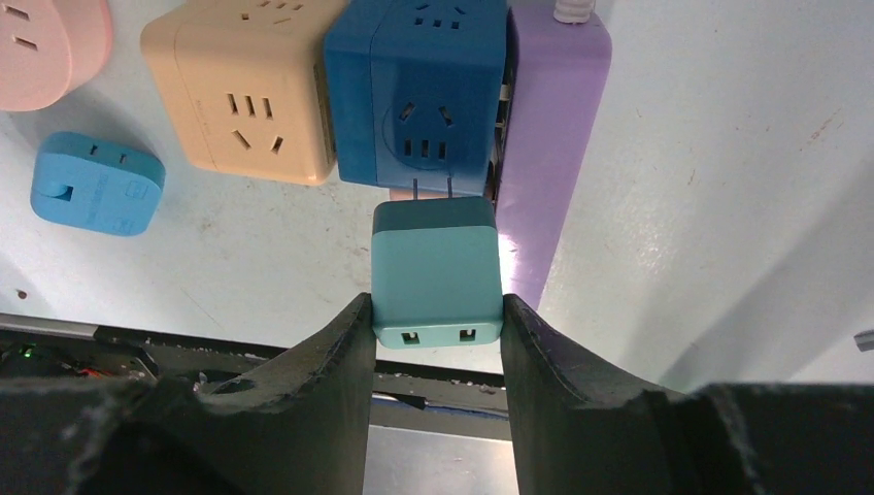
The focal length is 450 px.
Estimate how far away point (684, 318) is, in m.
0.321
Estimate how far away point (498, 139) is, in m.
0.179
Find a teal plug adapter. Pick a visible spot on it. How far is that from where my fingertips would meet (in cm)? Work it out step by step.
Where the fingertips would meet: pixel (438, 301), depth ≈ 14.9 cm
Teal plug adapter: pixel (435, 267), depth ≈ 14.0 cm
Ahead = object depth - fingertip depth = 14.0 - 14.9 = -0.9 cm
Right of the fingertips ≈ -0.1 cm
Down from the fingertips ≈ -1.2 cm
Straight-line distance = √(ahead² + right² + down²) = √((-0.9)² + (-0.1)² + (-1.2)²) = 1.5 cm
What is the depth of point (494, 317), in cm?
13.6
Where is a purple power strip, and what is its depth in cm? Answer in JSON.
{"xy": [563, 52], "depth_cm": 14.5}
